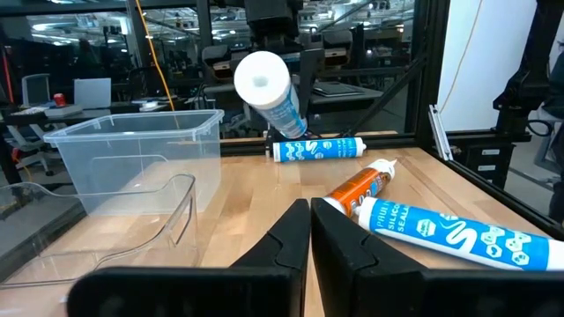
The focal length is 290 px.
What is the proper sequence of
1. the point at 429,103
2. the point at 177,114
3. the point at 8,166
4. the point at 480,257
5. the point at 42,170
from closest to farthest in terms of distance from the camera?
the point at 480,257, the point at 177,114, the point at 429,103, the point at 8,166, the point at 42,170

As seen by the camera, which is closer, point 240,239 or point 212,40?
point 240,239

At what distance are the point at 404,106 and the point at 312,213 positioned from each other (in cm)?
83.0

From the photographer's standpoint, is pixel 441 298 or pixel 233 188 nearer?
pixel 441 298

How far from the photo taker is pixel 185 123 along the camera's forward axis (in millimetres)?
589

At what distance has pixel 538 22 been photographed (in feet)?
2.14

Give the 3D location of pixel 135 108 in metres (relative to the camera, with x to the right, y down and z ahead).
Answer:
(-1.172, -0.416, 2.225)

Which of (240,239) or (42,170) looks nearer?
(240,239)

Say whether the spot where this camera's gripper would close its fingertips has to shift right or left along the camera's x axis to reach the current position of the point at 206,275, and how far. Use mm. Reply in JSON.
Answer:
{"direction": "left", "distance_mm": 20}

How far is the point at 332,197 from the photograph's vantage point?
1.416ft

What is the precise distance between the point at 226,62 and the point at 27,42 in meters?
3.71

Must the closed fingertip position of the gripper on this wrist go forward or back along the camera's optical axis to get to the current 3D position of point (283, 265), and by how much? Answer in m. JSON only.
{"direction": "back", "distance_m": 0.051}

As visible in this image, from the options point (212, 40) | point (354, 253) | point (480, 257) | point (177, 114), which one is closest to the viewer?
point (354, 253)

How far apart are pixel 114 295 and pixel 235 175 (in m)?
0.63

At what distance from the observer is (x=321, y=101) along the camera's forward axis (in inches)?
48.70

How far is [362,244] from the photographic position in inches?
2.69

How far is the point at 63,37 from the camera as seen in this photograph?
2.88 meters

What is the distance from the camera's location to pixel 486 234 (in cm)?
32.6

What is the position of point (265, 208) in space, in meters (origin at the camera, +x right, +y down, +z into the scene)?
(-0.034, 0.083, 0.508)

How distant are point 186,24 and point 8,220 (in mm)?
2985

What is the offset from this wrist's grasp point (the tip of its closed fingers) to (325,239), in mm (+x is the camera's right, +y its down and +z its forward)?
(1, 3, -29)

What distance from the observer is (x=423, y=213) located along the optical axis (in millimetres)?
369

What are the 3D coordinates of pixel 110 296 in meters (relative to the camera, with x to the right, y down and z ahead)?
(-0.022, 0.017, 0.035)

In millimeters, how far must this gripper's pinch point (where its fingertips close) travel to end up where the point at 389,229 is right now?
302

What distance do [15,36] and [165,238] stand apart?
12.406 feet

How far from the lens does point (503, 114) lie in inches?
30.81

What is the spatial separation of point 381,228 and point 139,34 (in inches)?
123.76
